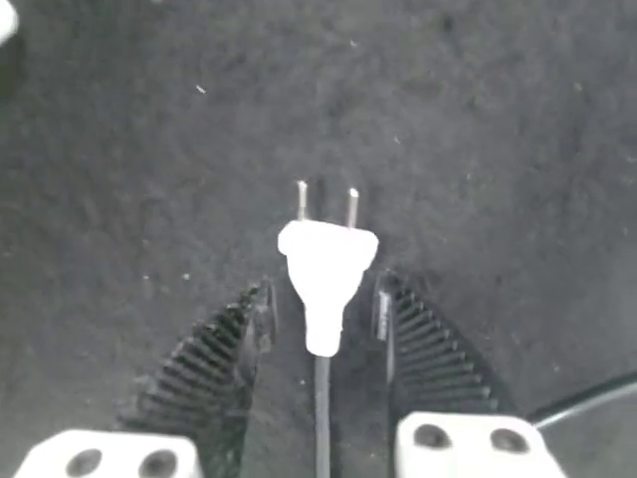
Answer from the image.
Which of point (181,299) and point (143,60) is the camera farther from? point (181,299)
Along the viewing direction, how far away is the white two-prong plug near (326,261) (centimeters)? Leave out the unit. 11.2
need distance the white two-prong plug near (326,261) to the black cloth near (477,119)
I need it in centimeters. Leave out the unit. 5.3
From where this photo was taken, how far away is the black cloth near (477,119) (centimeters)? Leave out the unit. 11.7
